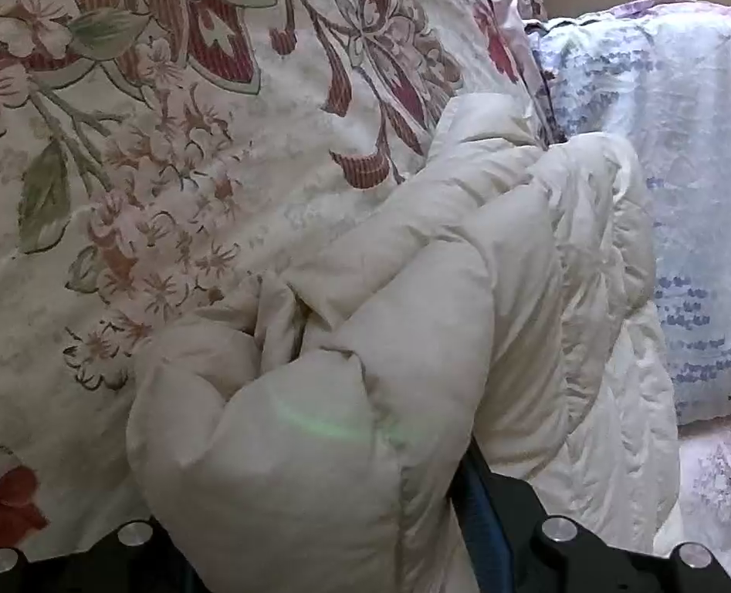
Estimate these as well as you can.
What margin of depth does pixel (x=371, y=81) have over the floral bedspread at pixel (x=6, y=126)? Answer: 4.1 in
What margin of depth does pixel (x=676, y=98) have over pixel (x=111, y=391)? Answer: 7.4 in
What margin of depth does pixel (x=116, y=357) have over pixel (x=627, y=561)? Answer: 1.1 in
